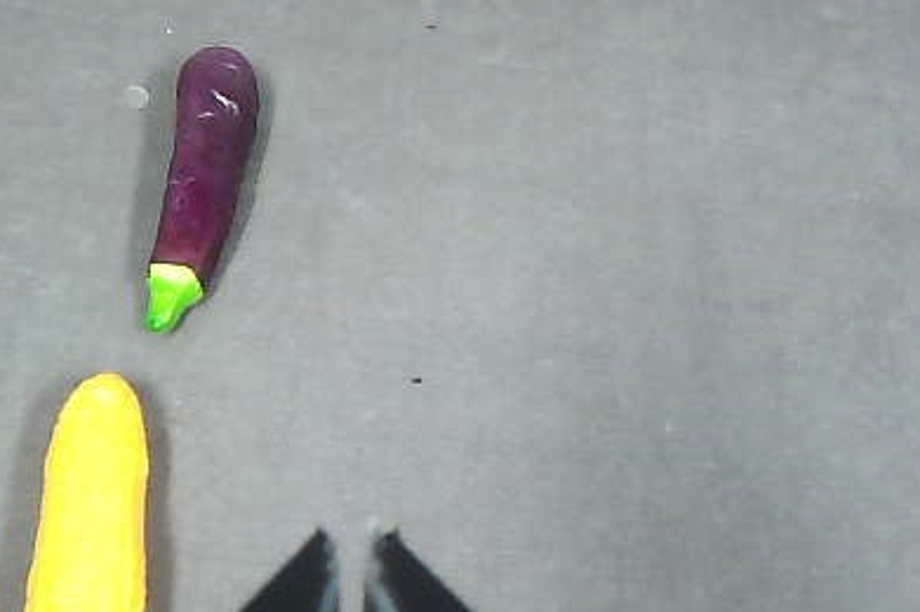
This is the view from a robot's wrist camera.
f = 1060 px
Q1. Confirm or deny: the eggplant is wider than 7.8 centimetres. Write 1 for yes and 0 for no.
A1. 0

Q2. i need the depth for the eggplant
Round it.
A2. I'd say 53 centimetres.

